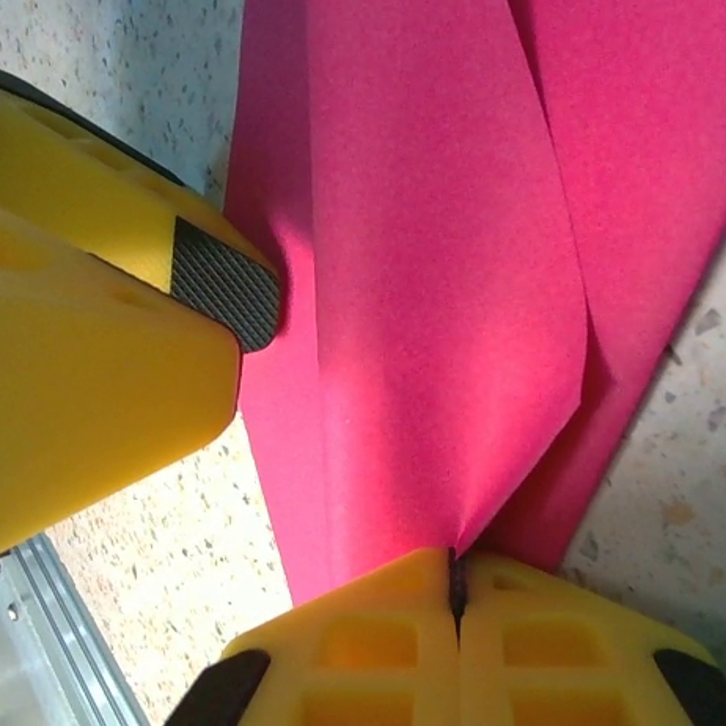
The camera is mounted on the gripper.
Lining up with the pink sheet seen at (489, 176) — what's the left/right and up/down move for the gripper? Answer: Right by 0.1 inches / up by 2.3 inches.
Quick check: fingertips to the pink sheet, along the approach axis, how far? Answer: 0.4 inches.
